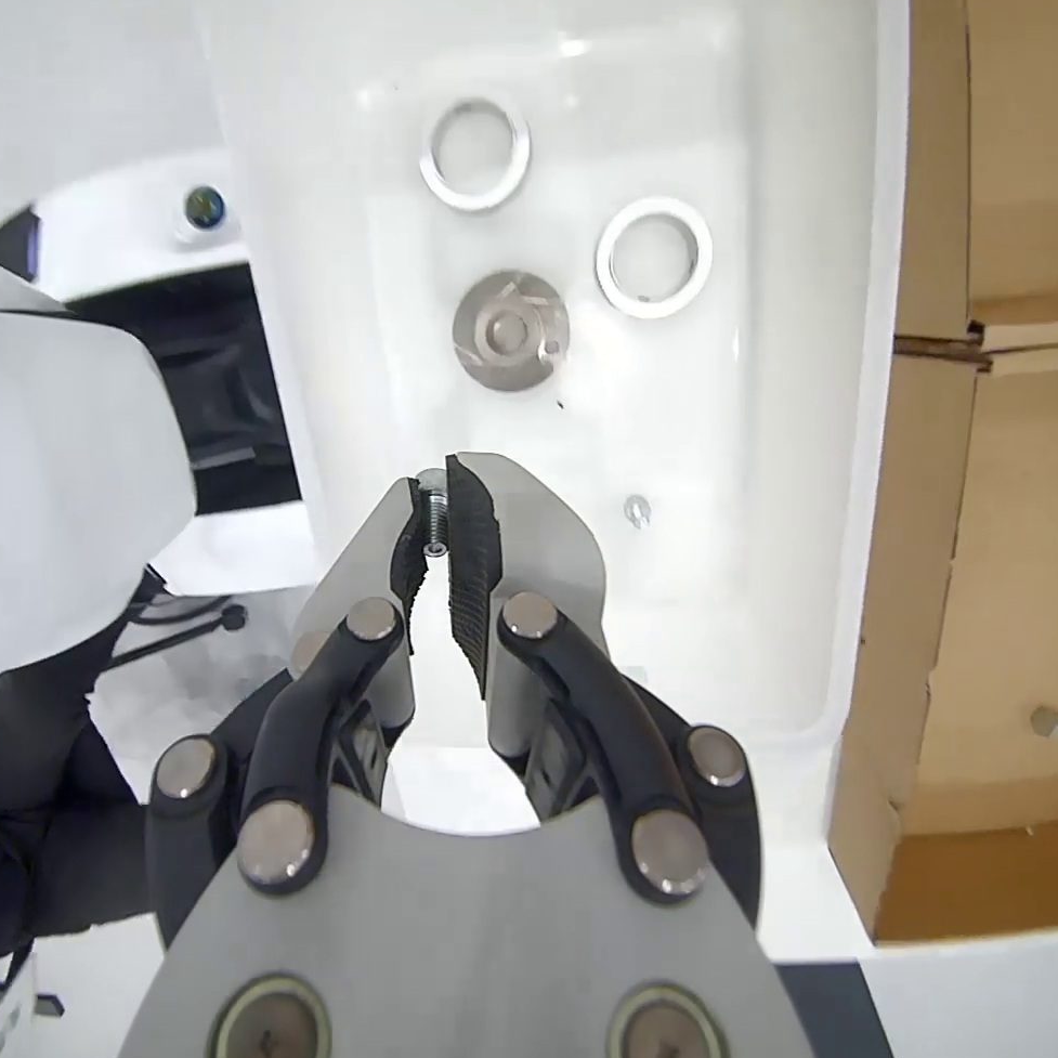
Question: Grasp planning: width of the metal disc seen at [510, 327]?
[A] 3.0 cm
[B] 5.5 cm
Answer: B

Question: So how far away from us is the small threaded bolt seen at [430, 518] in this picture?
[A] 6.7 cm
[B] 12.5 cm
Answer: B

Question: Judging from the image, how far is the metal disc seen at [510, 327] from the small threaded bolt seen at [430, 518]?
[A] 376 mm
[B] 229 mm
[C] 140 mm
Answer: C

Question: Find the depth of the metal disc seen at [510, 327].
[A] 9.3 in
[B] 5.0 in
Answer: A

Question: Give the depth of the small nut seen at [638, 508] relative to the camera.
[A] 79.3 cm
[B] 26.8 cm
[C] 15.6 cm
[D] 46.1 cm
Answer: B

